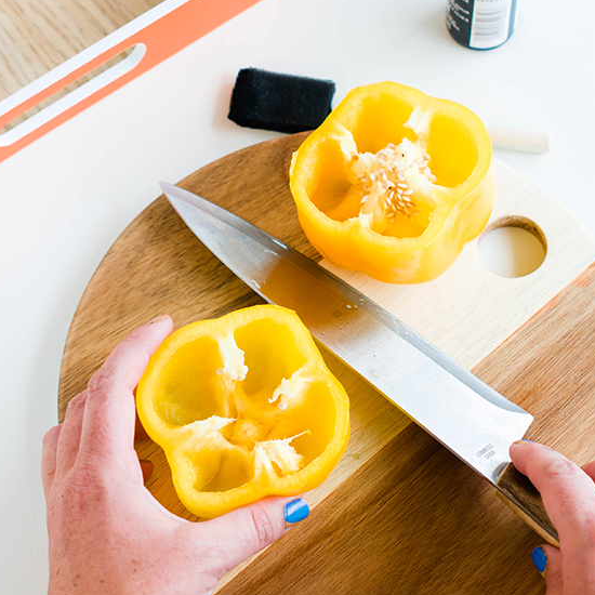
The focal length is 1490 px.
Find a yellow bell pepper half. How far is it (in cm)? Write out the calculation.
Pixel: (242, 409)
Opposite edges: (136, 392), (348, 428)
Apparent span = sqrt((348 - 136)**2 + (428 - 392)**2) = 215 px
Actual span ~ 9.2 cm
Distance = focal length * actual span / apparent span = 1490 * 9.2 / 215 = 63.8 cm
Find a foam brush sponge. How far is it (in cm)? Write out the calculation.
Pixel: (279, 101)
Opposite edges: (232, 98), (330, 103)
Apparent span = sqrt((330 - 232)**2 + (103 - 98)**2) = 98 px
Actual span ~ 4.9 cm
Distance = focal length * actual span / apparent span = 1490 * 4.9 / 98 = 74.5 cm
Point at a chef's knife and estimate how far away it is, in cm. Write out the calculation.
Pixel: (379, 352)
Opposite edges: (161, 183), (557, 537)
Apparent span = sqrt((557 - 161)**2 + (537 - 183)**2) = 531 px
Actual span ~ 23.6 cm
Distance = focal length * actual span / apparent span = 1490 * 23.6 / 531 = 66.2 cm
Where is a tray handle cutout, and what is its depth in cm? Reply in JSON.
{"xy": [70, 95], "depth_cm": 74.3}
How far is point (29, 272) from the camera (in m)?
0.730
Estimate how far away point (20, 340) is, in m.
0.715
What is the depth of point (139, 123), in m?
0.764
